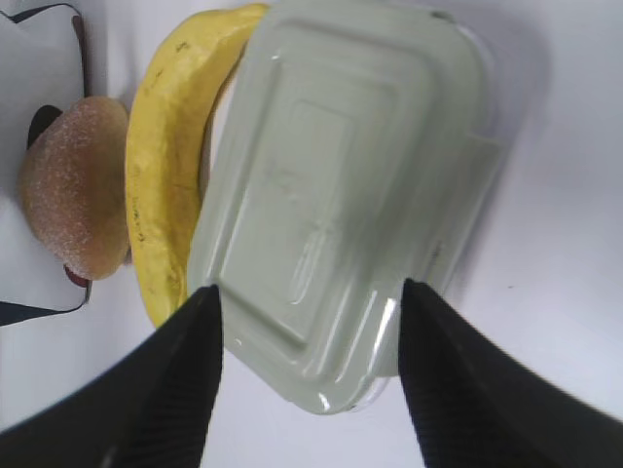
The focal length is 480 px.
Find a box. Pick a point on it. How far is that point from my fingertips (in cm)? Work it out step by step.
Where the fingertips would meet: pixel (309, 316), depth ≈ 12.1 cm
Box: pixel (341, 195), depth ≈ 16.4 cm
Ahead = object depth - fingertip depth = 16.4 - 12.1 = 4.3 cm
Right of the fingertips ≈ 1.1 cm
Down from the fingertips ≈ -3.3 cm
Straight-line distance = √(ahead² + right² + down²) = √(4.3² + 1.1² + (-3.3)²) = 5.5 cm
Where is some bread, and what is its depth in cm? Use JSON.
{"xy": [73, 185], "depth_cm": 28.2}
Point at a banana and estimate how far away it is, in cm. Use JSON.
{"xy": [164, 175], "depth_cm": 26.9}
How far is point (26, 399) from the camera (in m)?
0.448
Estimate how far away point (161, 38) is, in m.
0.315
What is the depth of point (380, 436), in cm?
22.8
